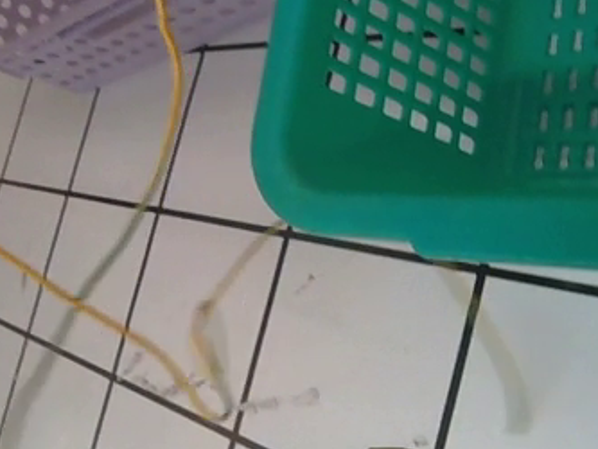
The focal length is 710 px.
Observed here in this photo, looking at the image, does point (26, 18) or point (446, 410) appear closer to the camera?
point (446, 410)

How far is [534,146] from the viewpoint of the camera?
27.8 cm

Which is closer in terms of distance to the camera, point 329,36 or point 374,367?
point 329,36

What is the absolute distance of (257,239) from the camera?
357 millimetres

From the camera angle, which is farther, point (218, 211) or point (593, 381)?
point (218, 211)

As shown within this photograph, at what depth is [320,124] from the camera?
22.4cm

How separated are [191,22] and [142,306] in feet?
0.528

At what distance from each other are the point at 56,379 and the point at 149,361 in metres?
0.087

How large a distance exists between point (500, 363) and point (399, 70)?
11.3cm

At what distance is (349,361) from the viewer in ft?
1.011

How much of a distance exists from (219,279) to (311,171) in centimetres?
16.4

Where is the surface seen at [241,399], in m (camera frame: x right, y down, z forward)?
(-0.028, 0.084, 0.338)

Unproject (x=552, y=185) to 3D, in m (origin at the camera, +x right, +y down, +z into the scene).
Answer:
(0.092, -0.014, 0.271)

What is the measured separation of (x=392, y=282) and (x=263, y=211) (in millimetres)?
85

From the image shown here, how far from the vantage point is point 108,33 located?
39.2 centimetres

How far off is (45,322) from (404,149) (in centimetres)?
30.1

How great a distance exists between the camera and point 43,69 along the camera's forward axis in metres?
0.438

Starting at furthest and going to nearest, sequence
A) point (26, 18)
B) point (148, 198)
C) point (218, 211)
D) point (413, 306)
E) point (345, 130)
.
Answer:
point (26, 18), point (148, 198), point (218, 211), point (413, 306), point (345, 130)

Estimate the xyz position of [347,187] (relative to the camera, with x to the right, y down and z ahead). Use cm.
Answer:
(1.3, -1.1, 20.8)

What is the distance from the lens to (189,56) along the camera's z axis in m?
0.426

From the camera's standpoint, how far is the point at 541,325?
26.4 centimetres

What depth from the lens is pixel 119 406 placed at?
1.275ft

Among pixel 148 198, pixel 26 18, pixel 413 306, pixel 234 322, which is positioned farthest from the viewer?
pixel 26 18
